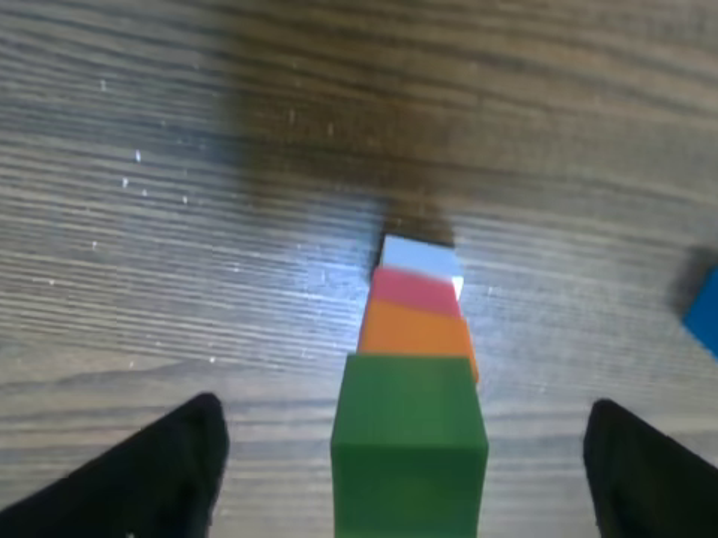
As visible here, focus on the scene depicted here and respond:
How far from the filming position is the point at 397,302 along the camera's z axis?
0.130 metres

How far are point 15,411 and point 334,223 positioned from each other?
0.161 meters

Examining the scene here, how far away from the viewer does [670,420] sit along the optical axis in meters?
0.194

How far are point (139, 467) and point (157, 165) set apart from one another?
11.6 cm

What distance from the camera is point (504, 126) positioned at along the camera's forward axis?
0.156 meters

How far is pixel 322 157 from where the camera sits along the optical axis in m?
0.165

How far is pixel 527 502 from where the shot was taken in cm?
21.6

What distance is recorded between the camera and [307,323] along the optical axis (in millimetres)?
190

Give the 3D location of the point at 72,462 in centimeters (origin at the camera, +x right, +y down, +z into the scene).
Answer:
(-12.6, 8.6, 22.6)

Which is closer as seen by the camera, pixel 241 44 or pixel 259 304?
pixel 241 44

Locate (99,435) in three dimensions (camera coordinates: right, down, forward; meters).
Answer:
(-0.111, 0.072, 0.219)

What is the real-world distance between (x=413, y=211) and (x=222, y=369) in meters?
0.100

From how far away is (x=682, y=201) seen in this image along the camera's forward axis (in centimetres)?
15.9

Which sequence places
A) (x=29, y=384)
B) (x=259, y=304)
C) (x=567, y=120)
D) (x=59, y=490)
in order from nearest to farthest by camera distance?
1. (x=59, y=490)
2. (x=567, y=120)
3. (x=259, y=304)
4. (x=29, y=384)

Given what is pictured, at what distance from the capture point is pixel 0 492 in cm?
23.5

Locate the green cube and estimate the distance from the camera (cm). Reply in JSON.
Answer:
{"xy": [409, 446], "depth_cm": 8.0}

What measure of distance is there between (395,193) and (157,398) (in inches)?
5.15

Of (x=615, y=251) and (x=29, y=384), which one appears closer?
(x=615, y=251)
